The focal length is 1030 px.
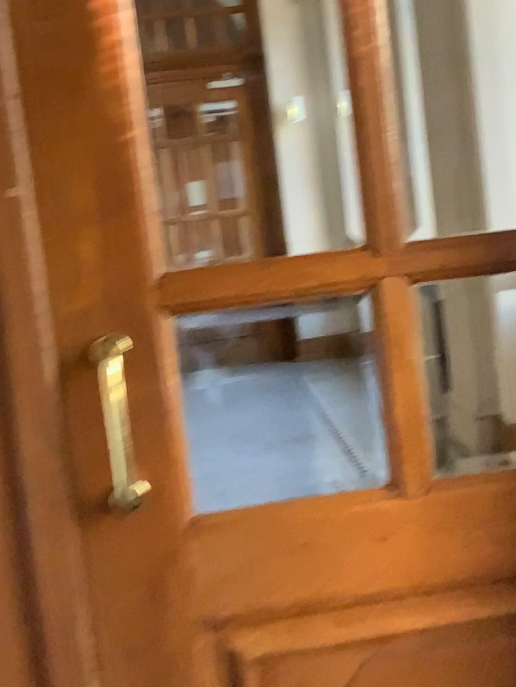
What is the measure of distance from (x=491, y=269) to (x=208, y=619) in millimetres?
688

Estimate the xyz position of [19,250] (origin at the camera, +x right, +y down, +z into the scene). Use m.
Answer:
(-0.34, -0.13, 1.47)

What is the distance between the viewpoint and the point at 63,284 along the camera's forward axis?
152 cm

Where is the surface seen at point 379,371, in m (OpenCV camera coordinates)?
(0.19, 0.04, 1.58)

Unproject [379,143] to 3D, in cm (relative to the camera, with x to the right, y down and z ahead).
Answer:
(18, -30, 154)

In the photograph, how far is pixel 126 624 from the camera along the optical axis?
159cm

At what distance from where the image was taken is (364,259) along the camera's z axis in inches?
61.4

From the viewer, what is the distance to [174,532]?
62.3 inches

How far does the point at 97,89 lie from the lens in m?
1.49

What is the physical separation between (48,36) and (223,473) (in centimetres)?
70

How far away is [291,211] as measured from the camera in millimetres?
2280

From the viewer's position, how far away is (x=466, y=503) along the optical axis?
1609mm

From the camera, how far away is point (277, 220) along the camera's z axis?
1.58 m

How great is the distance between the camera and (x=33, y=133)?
1.48 meters
